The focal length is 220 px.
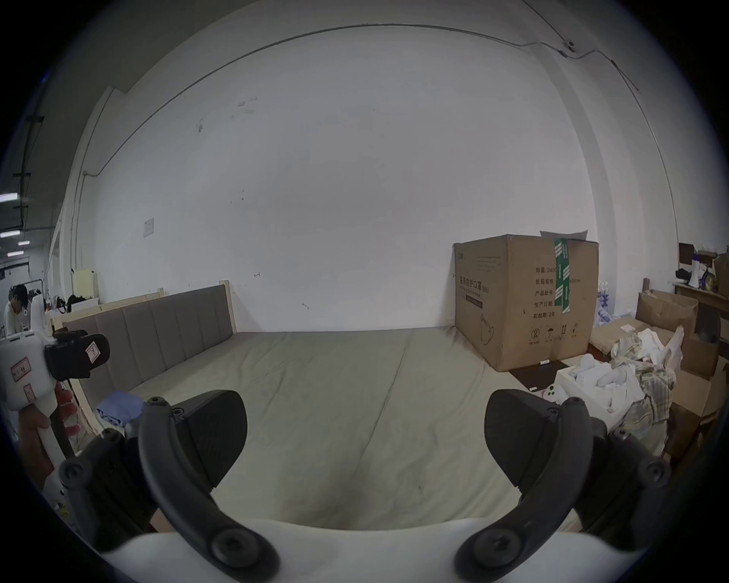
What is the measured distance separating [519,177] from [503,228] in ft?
1.337

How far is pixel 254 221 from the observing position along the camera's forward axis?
4.241ft

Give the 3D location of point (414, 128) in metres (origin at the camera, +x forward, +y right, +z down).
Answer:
(1.111, 0.323, -1.055)

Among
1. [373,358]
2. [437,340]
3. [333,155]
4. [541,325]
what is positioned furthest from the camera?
[333,155]

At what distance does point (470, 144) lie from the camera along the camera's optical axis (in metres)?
1.086

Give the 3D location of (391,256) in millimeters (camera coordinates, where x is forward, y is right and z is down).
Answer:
(1258, 159, -210)

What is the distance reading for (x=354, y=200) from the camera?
1.225m

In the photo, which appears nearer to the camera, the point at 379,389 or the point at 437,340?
the point at 379,389

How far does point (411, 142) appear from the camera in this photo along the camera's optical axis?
113.0 centimetres

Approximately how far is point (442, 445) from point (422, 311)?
93.7 centimetres

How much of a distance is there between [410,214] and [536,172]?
3.396 feet

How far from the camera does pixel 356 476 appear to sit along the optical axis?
33.6 centimetres

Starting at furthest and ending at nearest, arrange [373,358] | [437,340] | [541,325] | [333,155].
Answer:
[333,155] > [437,340] > [373,358] > [541,325]

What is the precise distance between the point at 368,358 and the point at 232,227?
1276 millimetres

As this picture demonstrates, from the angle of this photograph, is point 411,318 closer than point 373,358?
No

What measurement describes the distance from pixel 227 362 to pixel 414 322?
1.075m

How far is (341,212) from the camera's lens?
1243 mm

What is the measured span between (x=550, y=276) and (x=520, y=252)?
169 millimetres

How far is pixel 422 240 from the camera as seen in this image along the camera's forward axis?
122.8 centimetres

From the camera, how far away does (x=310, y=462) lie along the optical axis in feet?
1.228

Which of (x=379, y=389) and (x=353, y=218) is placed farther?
(x=353, y=218)

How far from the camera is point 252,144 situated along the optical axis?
120.8cm

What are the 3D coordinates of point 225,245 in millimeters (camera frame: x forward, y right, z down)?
(1332, -1003, -336)
